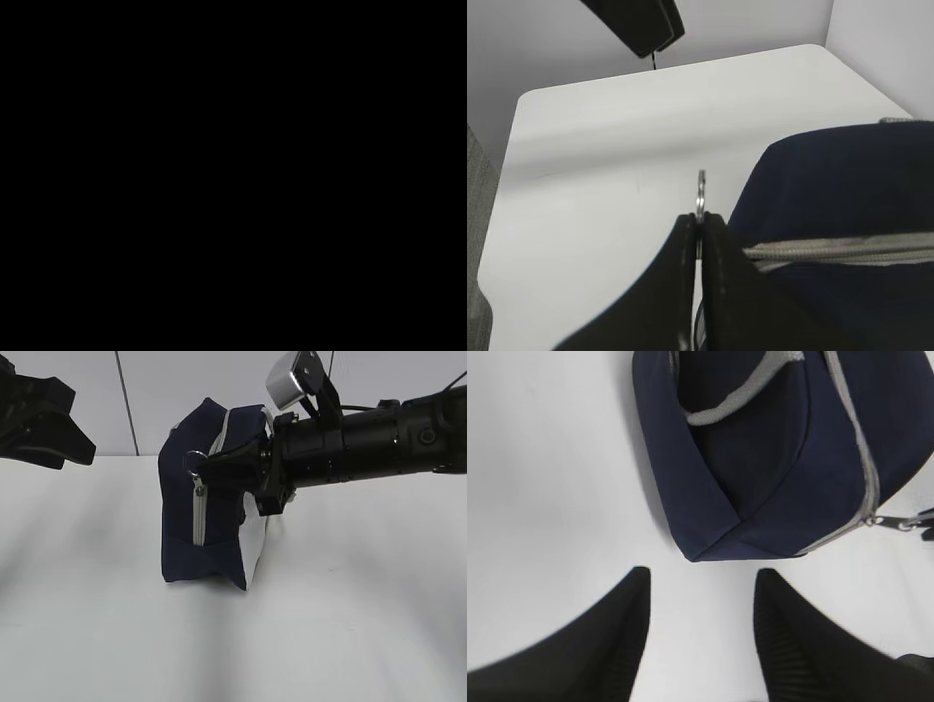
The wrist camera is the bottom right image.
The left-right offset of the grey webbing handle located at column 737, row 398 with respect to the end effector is 19 millimeters to the right.
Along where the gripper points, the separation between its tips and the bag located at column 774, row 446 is 97 millimeters.
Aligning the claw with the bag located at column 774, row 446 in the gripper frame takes 38 millimeters to the right and 37 millimeters up.
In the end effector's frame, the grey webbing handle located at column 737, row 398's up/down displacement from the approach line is 60 millimeters up.
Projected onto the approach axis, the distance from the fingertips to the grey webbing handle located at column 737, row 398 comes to 126 millimeters.
